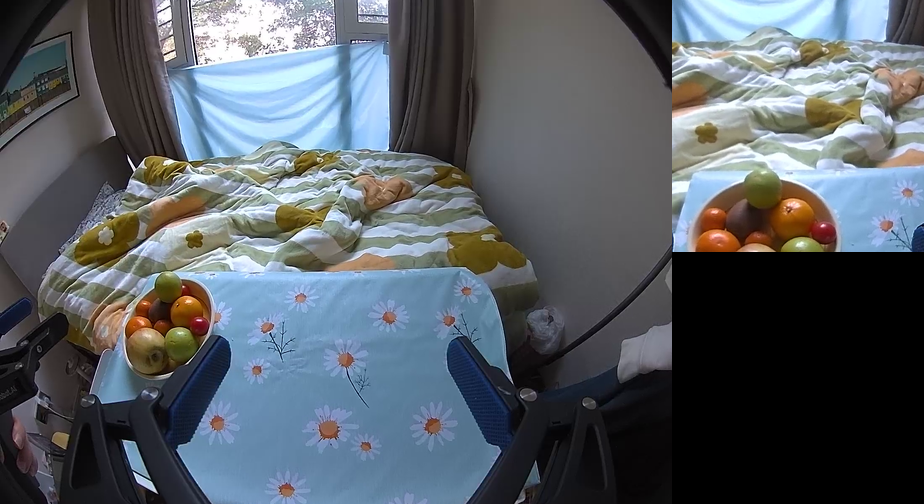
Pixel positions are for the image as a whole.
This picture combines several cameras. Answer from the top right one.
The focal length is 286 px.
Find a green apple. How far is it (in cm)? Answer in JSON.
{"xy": [763, 188], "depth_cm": 35.4}
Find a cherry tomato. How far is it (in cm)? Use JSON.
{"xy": [824, 231], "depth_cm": 33.6}
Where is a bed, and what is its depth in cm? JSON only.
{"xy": [749, 108], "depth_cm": 84.5}
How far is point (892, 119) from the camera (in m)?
0.886
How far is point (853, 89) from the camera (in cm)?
98.2
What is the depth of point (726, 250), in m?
0.315
